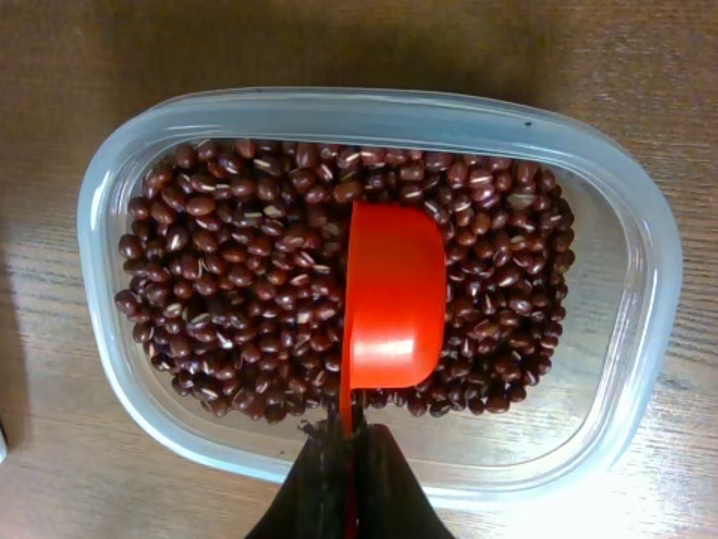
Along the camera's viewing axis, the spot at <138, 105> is twenty centimetres out.
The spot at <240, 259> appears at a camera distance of fourteen centimetres.
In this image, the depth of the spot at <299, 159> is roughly thirteen centimetres.
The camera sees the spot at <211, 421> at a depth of sixteen centimetres.
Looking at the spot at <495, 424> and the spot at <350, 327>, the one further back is the spot at <495, 424>.
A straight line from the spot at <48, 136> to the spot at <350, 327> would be eighteen centimetres long.
